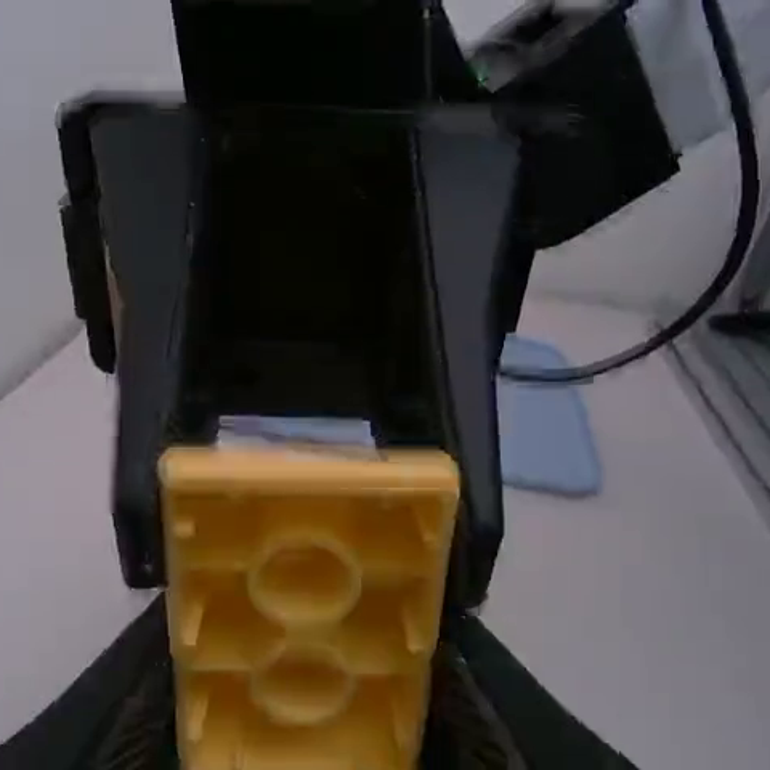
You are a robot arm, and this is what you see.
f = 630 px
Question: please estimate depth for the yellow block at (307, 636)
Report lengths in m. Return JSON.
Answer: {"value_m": 0.070}

